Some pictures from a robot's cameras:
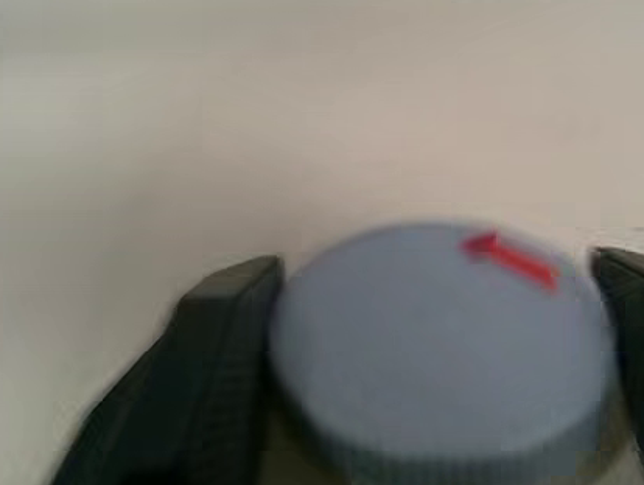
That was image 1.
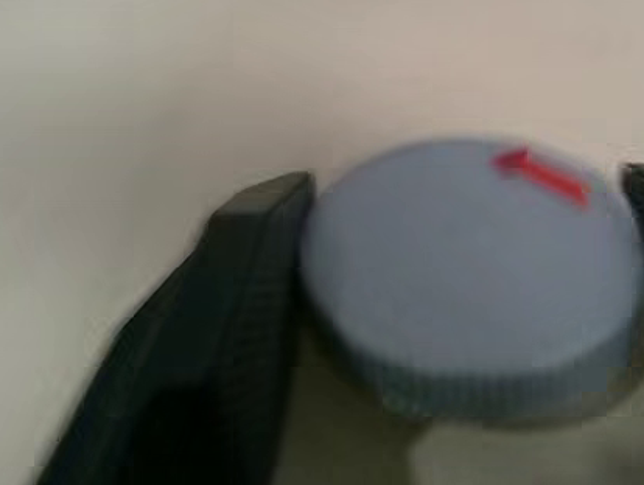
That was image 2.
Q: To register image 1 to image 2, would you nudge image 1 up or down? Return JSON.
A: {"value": "up"}
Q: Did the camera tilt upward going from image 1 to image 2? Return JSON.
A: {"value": "no"}
